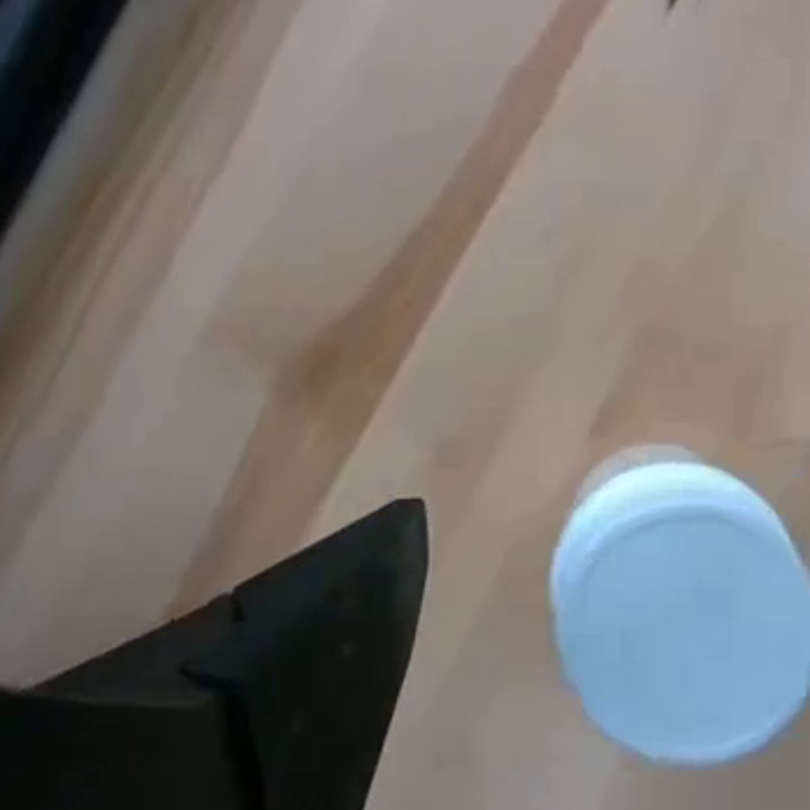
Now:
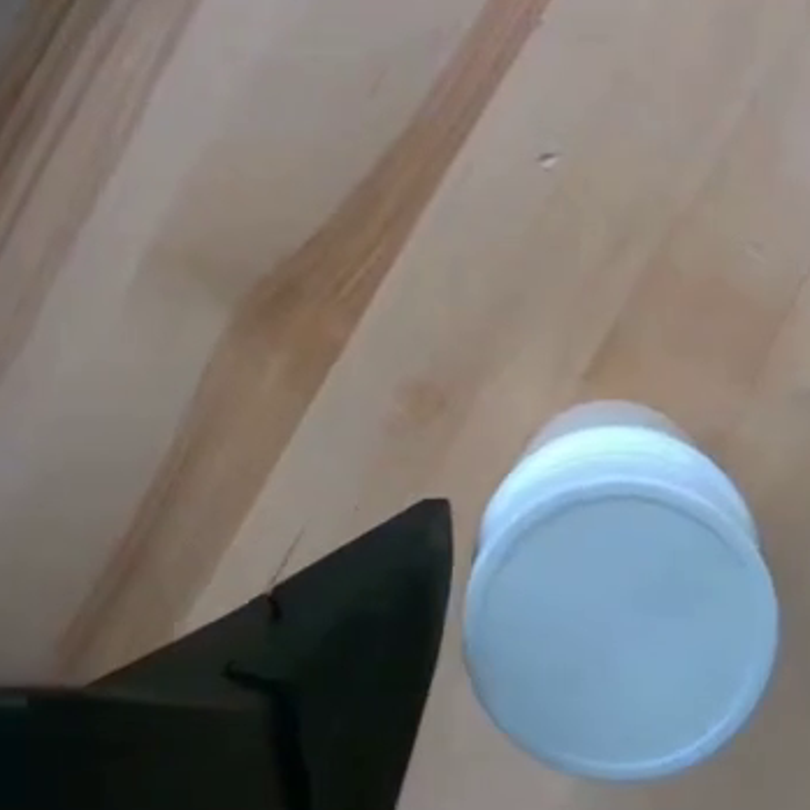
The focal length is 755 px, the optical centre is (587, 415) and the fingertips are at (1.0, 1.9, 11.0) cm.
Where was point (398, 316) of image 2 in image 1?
[424, 378]
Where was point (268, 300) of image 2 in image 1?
[311, 363]
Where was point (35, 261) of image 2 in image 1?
[107, 338]
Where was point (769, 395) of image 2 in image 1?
[759, 442]
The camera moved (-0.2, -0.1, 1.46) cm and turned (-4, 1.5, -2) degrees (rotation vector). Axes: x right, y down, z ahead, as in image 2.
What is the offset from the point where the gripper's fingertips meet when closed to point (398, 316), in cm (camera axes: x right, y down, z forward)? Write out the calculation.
In image 1: (424, 378)
Lens distortion: small
With the camera's turn undone = (424, 378) rotated by (4, -1.5, 2) degrees = (404, 318)
Parallax in x = 404 − 398 = 6 px, too small to triangulate
Depth by eye ≈ 14.7 cm
Right of the camera = (x − centre x) × depth / focal length = (398 − 587) × 14.7 / 755 = -3.7 cm
Down from the camera = (y − centre y) × depth / focal length = (316 − 415) × 14.7 / 755 = -1.9 cm
From the fingertips = (right, down, depth) − fingertips = (-3.7, -1.9, 14.7) − (1.0, 1.9, 11.0) = (-4.7, -3.8, 3.7) cm
Would closing now pinch that exact spot? no
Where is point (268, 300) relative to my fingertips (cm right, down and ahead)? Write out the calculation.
In image 1: (311, 363)
Lens distortion: small, but the point shifts too little to triangulate reliably
Depth by eye ≈ 14.7 cm
Right of the camera = (x − centre x) × depth / focal length = (268 − 587) × 14.7 / 755 = -6.2 cm
Down from the camera = (y − centre y) × depth / focal length = (300 − 415) × 14.7 / 755 = -2.2 cm
From the fingertips = (right, down, depth) − fingertips = (-6.2, -2.2, 14.7) − (1.0, 1.9, 11.0) = (-7.2, -4.1, 3.7) cm
Would closing now pinch that exact spot? no
